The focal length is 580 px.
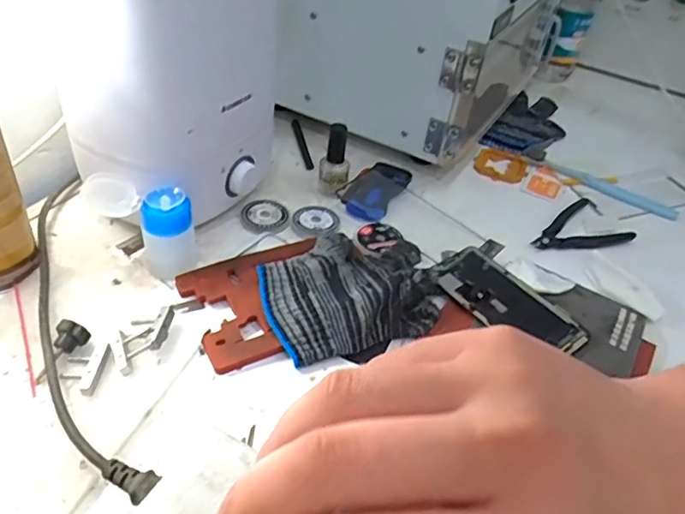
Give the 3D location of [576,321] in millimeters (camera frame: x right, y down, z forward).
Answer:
(202, 56, 497)

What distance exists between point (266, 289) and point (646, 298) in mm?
344

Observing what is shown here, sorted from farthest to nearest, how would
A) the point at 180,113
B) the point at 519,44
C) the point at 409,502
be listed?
the point at 519,44 → the point at 180,113 → the point at 409,502

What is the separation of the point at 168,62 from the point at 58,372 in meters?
0.242

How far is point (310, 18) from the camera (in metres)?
0.626

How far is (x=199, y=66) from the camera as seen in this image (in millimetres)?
452

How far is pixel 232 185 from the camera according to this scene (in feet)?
1.774

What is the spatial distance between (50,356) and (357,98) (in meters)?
0.417

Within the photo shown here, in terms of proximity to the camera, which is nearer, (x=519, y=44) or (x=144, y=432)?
(x=144, y=432)

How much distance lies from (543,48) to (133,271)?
65.6cm

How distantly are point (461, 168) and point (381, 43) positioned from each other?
0.174m

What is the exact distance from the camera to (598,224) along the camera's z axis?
626 mm

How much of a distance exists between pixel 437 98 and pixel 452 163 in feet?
0.244

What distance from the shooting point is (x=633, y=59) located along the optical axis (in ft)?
2.875

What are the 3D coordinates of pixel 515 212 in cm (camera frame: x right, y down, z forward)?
(19.0, -5.0, 63.7)

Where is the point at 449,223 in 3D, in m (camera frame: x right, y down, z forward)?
(0.113, -0.036, 0.609)

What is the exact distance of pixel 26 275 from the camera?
1.569 feet

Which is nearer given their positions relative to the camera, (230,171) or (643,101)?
(230,171)

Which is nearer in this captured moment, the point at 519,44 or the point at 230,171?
the point at 230,171

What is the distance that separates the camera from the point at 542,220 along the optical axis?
24.41 inches

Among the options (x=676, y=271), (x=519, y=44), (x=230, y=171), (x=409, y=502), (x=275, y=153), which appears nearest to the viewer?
(x=409, y=502)

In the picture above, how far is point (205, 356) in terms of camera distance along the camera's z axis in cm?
44.9

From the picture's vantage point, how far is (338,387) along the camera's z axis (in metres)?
0.156
